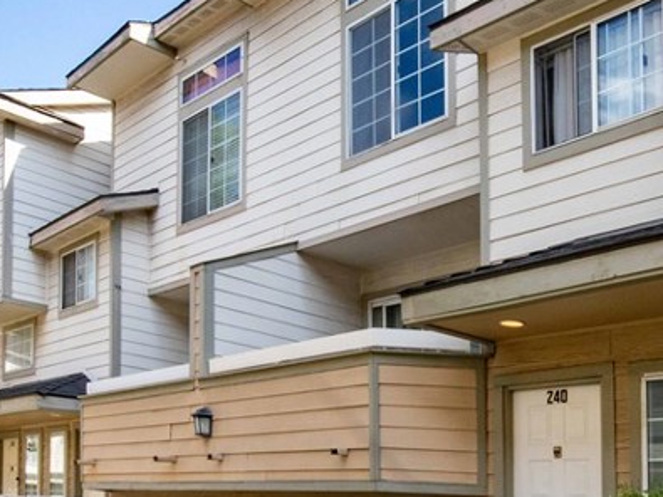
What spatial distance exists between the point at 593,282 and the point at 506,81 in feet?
8.72

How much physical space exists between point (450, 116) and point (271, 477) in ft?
12.8

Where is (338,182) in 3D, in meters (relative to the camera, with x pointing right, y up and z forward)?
(0.12, 0.74, 10.79)

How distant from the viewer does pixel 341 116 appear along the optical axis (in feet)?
36.0

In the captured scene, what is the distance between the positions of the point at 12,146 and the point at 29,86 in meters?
2.00

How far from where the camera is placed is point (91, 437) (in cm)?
1188

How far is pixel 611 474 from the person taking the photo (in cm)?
681

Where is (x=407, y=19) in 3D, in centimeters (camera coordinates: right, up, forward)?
(86, 248, 1038)

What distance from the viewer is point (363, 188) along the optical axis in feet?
34.0

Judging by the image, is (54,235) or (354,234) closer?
(354,234)

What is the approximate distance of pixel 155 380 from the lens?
10.7m

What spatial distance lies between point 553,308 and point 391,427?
1.90 meters

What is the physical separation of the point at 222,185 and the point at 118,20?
331 cm

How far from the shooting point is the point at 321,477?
27.0ft

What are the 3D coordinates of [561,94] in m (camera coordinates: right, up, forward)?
(1.91, 1.27, 7.63)

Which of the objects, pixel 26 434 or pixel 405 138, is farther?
pixel 26 434

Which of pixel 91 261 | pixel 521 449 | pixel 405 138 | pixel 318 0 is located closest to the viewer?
pixel 521 449

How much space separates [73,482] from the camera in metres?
15.6

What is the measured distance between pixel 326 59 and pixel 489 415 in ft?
17.2

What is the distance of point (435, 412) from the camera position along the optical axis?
790cm

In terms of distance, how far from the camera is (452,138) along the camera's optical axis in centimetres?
929

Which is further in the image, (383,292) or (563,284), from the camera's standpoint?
(383,292)

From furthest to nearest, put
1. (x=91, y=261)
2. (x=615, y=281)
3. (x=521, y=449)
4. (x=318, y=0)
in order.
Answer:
(x=91, y=261) → (x=318, y=0) → (x=521, y=449) → (x=615, y=281)
